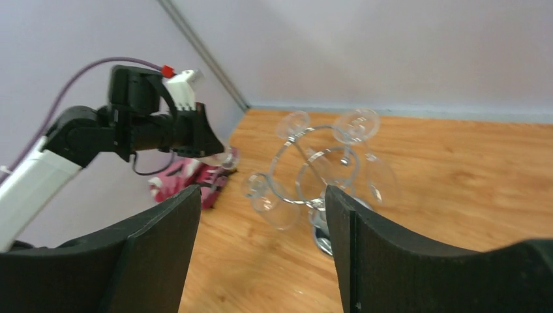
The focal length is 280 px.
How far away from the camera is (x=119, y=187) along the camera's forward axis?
32.63 inches

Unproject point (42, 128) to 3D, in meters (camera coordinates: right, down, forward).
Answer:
(-0.565, -0.064, 0.678)

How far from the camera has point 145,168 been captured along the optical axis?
0.881m

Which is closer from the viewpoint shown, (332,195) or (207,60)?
(332,195)

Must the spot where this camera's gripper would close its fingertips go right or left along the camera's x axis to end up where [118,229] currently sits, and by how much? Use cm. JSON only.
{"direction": "left", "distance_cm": 4.3}

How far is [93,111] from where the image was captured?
0.403 meters

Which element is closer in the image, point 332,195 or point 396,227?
point 396,227

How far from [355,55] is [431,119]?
24.1cm

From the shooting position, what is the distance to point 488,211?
499mm

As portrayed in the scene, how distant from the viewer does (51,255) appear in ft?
0.167

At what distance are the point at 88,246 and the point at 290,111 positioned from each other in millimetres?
914

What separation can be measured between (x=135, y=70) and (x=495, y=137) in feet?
2.237

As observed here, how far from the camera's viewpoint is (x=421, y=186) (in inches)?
23.07

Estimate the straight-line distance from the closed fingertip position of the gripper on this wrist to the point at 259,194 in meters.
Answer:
0.325

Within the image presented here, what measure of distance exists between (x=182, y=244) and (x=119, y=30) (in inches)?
33.44

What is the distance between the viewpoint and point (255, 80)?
0.975 m

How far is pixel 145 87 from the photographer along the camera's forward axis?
39.9cm

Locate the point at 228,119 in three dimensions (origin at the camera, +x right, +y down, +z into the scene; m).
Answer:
(-0.177, -0.138, 1.100)

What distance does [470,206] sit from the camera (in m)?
0.519

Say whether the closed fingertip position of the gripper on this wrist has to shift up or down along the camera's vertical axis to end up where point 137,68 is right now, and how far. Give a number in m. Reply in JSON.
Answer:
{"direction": "up", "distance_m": 0.145}

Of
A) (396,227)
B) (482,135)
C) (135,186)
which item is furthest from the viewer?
(135,186)

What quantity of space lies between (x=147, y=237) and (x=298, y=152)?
74.4 centimetres

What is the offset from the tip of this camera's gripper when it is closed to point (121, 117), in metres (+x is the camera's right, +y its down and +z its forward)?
(-0.213, -0.074, 0.253)

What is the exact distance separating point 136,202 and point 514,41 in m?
1.000

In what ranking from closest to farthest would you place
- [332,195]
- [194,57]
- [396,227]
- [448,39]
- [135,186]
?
[396,227], [332,195], [448,39], [135,186], [194,57]

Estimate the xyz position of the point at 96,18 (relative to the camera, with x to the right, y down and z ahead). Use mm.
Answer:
(-465, -356, 726)

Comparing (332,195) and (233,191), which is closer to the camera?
(332,195)
